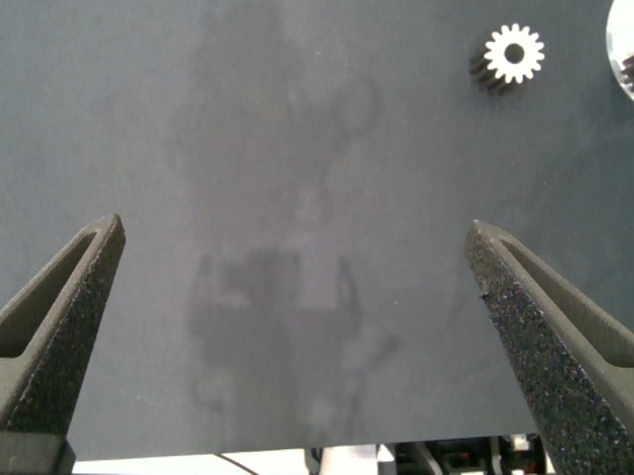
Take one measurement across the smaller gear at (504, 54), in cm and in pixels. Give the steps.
Physical size ≈ 3.9 cm
Opposite edges: (491, 41), (528, 78)
Size in the image = sqrt((528 - 491)^2 + (78 - 41)^2) = 52 px
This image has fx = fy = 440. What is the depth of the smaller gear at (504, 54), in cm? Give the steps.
Depth = focal length * physical size / size in the image = 440 * 3.9 / 52 = 33.0 cm
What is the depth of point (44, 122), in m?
0.35
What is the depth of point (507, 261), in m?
0.10
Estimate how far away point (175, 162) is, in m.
0.35
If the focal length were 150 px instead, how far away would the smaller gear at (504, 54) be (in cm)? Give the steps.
Depth = focal length * physical size / size in the image = 150 * 3.9 / 52 = 11.2 cm
